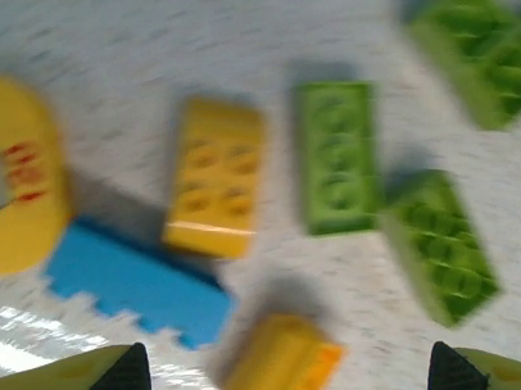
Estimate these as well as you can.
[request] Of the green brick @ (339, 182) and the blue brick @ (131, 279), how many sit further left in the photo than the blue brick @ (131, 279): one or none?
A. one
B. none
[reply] B.
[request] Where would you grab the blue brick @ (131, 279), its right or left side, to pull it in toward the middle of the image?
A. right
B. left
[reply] A.
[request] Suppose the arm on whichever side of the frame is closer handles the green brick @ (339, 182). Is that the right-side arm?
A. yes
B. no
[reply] A.
